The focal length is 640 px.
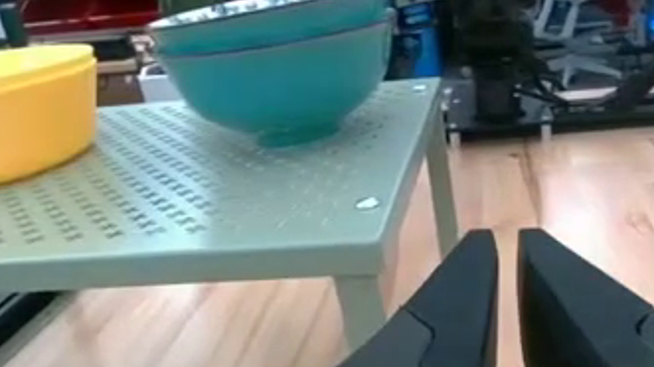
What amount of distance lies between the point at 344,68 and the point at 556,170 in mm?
400

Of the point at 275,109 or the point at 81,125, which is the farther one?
the point at 81,125

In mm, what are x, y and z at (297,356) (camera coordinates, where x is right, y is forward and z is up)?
(-16, 418, -108)

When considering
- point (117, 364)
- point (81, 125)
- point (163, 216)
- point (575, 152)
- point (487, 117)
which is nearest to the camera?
point (163, 216)

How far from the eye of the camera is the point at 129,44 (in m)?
2.313

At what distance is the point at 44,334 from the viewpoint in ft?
1.652

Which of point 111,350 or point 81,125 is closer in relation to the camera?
point 81,125

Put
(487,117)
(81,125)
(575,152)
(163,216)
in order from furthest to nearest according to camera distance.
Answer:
(487,117) > (575,152) > (81,125) > (163,216)

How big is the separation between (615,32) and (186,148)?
13.763ft

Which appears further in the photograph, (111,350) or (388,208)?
(111,350)

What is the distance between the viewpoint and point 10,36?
2.885 meters

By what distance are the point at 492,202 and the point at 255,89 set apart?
34.9 cm

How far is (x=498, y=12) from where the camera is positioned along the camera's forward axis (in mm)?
536

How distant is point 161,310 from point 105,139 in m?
0.167

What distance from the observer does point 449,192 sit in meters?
0.416

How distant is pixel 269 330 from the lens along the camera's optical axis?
17.76 inches

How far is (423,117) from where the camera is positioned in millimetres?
326

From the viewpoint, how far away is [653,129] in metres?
0.680

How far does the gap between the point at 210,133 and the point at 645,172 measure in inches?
16.70

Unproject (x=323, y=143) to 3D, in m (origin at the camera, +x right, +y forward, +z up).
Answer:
(-0.001, 0.315, 0.020)

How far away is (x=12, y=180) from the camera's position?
339 millimetres

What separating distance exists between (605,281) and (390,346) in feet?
0.104

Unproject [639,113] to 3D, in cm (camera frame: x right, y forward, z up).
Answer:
(36.4, 69.5, 8.2)
